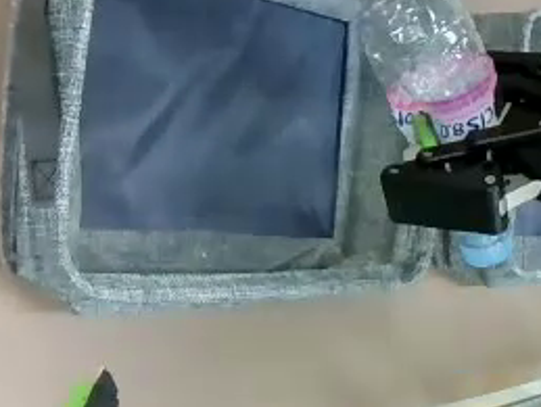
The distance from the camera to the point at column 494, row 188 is 0.317 m.
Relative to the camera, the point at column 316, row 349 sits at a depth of 0.542 m.
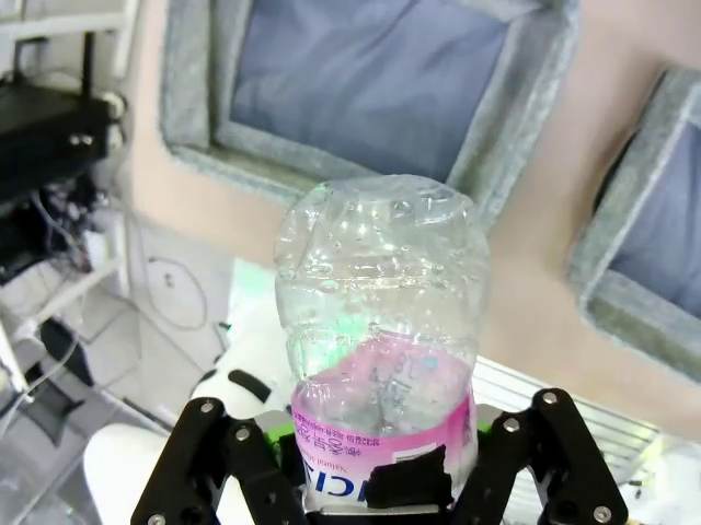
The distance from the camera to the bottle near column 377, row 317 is 0.086 m.
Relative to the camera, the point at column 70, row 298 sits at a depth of 1.511 m.
